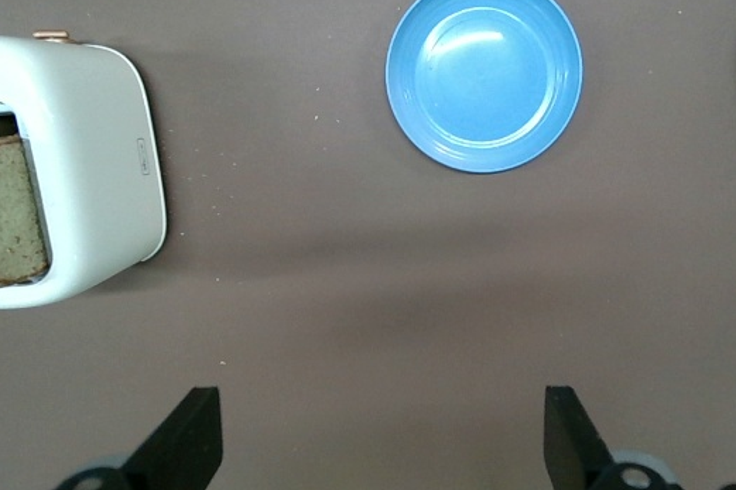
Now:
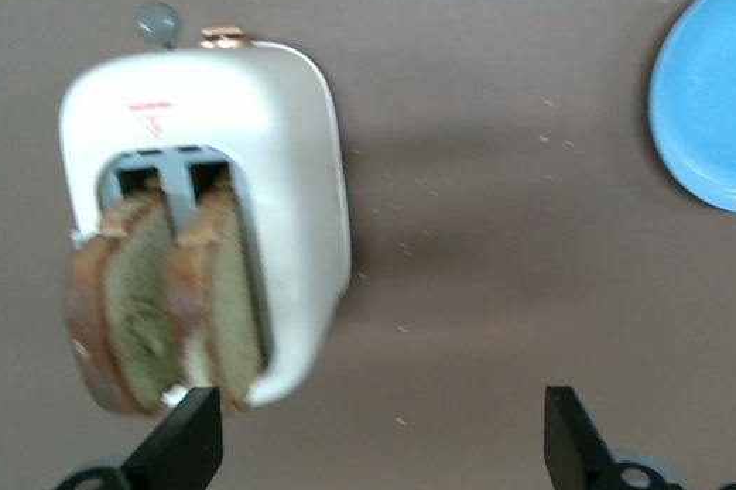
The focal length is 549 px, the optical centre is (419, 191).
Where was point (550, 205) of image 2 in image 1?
[328, 171]
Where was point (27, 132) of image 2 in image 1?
out of view
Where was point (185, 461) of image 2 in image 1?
on the gripper
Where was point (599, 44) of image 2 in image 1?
[352, 42]
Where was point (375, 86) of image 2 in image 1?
[182, 79]
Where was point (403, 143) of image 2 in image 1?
[207, 123]
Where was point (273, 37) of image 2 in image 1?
[100, 41]
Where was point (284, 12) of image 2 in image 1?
[109, 23]
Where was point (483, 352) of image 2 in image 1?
[287, 299]
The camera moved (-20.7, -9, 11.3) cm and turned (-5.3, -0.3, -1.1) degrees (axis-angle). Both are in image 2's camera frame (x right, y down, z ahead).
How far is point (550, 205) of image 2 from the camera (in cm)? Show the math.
In image 1: (328, 171)
Lens distortion: small
Without the rotation = (328, 171) rotated by (5.3, 0.3, 1.1) degrees = (331, 118)
Shift in x = 331 - 550 = -219 px
Pixels from centre = 331 - 419 = -88 px
Depth = (focal length × move right - pixels from centre × move ahead) / shift = (549 × (-20.7) - (-88) × 11.3) / (-219) = (-11364.3 - (-994.4)) / (-219) = -10369.9 / (-219) = 47.4 cm
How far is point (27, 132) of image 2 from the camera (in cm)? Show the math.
In image 1: out of view, so can't triangulate
Estimated depth ≈ 45.7 cm
